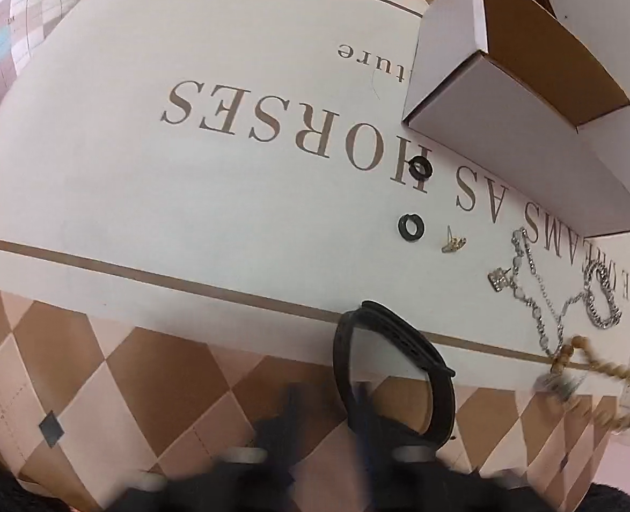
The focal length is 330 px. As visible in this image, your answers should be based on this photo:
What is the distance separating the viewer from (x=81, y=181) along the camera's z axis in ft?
0.420

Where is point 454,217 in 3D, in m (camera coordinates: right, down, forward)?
(0.076, -0.023, 0.170)

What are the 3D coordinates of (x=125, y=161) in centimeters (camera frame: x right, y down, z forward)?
(-9.0, -4.8, 13.4)

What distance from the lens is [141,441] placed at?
0.387 ft

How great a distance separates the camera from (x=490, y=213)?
177mm

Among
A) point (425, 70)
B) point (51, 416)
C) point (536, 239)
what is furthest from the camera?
point (536, 239)

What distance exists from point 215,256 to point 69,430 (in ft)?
0.375

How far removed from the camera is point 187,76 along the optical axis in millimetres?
147

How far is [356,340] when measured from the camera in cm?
14.8

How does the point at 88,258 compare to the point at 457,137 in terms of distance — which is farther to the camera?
the point at 457,137

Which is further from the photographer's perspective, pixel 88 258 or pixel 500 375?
pixel 500 375

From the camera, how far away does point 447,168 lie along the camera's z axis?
174mm

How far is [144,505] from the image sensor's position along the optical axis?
0.054 metres

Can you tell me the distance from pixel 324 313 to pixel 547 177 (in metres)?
0.155

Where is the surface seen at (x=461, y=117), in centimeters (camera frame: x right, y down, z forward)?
(7.2, -7.3, 14.6)

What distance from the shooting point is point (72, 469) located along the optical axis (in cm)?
10.5

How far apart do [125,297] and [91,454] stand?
0.265 feet

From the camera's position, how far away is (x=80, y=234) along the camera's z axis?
0.411 ft

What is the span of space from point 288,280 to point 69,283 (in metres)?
0.104

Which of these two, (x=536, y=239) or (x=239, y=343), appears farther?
(x=536, y=239)

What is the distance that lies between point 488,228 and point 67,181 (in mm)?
228

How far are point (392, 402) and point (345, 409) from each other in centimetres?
2.5

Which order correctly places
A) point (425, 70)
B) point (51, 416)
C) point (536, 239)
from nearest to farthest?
1. point (51, 416)
2. point (425, 70)
3. point (536, 239)
